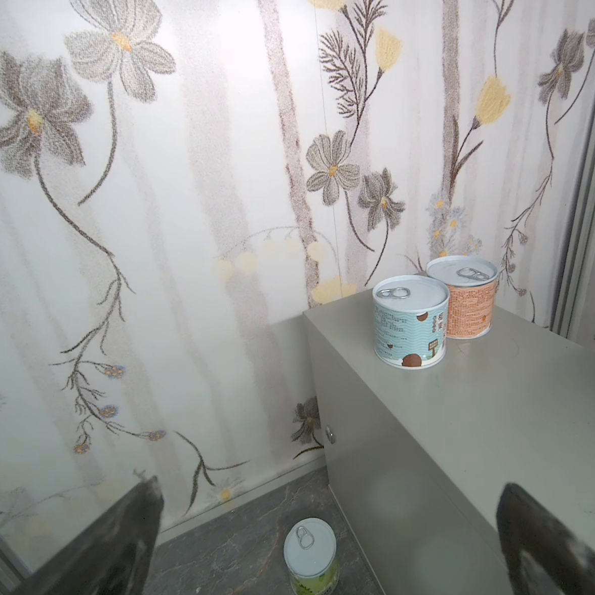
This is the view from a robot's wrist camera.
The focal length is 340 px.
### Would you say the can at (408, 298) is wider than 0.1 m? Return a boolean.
false

